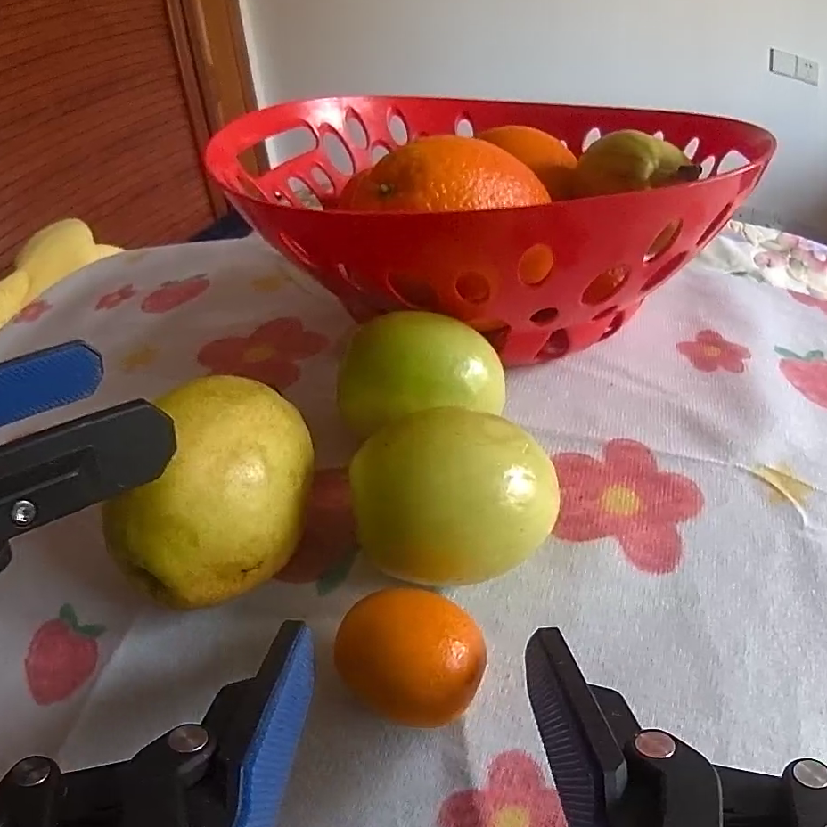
Find the depth of the cloth @ (798, 552). In centimeters, please. 14.9
Tell me if the small orange @ (412, 652) is wider than 2 cm. Yes or no? yes
For the red perforated basket @ (545, 279) and the small orange @ (412, 652), which is farther from the camera? red perforated basket
I need the actual distance from the small orange @ (412, 652) to the yellow-green fruit @ (199, 536), not the on-screen one. In centimeters, please. 5.7
